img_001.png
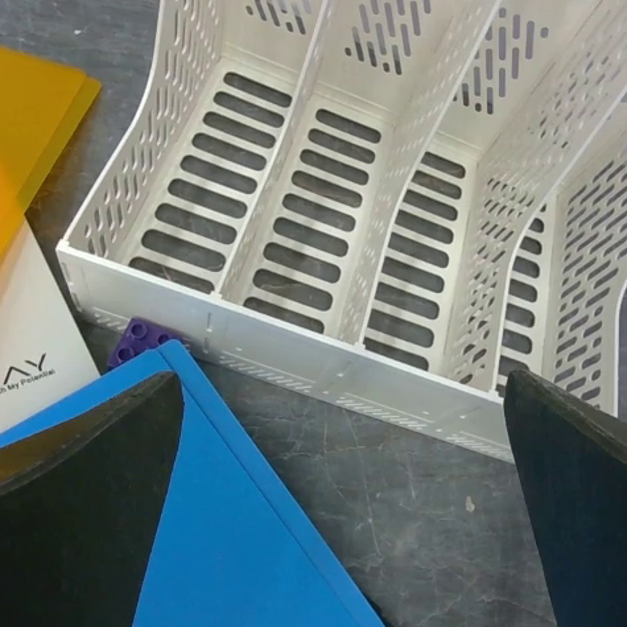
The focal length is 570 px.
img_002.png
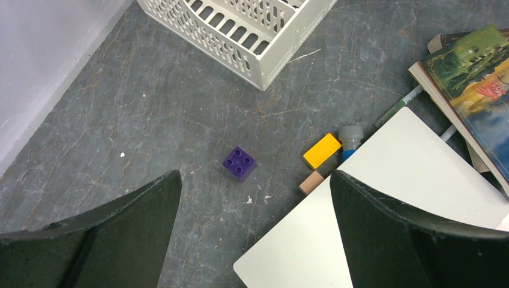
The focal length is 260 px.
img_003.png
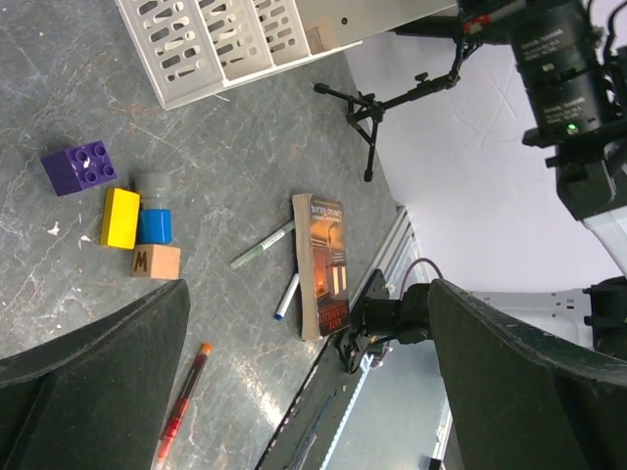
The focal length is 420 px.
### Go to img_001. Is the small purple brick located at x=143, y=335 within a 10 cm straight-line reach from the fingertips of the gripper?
No.

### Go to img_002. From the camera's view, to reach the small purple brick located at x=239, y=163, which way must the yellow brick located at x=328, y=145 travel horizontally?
Left.

